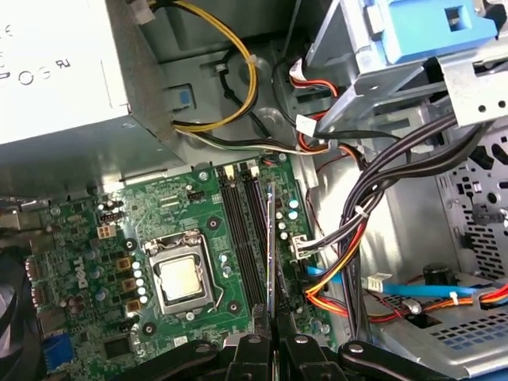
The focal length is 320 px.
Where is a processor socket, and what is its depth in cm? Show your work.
Pixel: (186, 286)
Endpoints: (173, 235), (195, 313)
Apparent size = √((195 − 173)² + (313 − 235)²) = 81 px
Physical size ≈ 7.0 cm
Depth = focal length × physical size ÷ apparent size = 320 × 7.0 ÷ 81 = 27.7 cm
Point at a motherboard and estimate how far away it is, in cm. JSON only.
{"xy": [154, 266], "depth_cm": 26.9}
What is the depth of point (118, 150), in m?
0.190
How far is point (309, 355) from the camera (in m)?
0.095
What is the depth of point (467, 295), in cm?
22.2
